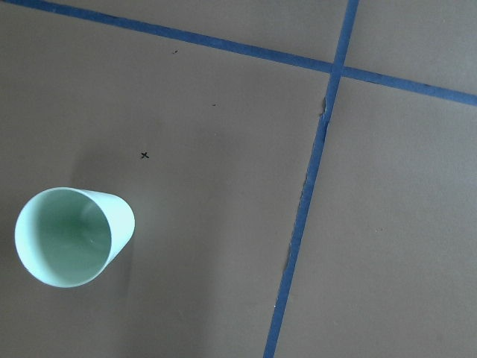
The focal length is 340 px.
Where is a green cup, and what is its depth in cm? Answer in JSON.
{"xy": [65, 236], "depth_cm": 31.8}
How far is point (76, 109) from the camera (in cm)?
34.1
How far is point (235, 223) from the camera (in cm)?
33.9
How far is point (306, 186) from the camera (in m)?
0.336
